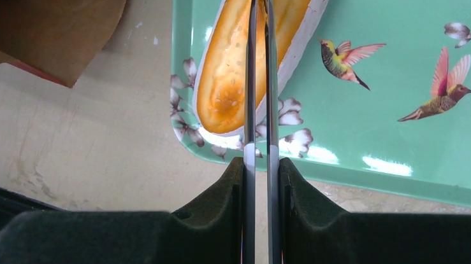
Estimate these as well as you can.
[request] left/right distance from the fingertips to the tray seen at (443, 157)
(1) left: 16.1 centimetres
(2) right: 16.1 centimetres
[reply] 2
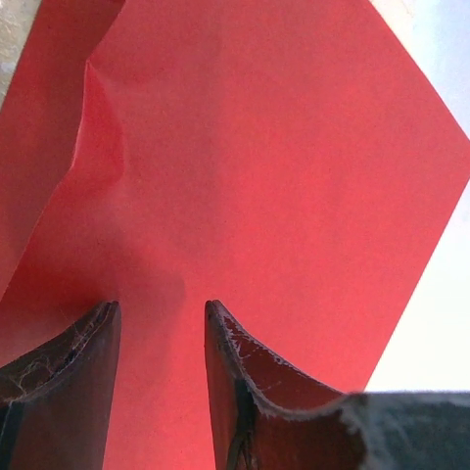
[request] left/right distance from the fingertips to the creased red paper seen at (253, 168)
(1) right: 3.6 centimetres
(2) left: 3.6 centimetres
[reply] 1
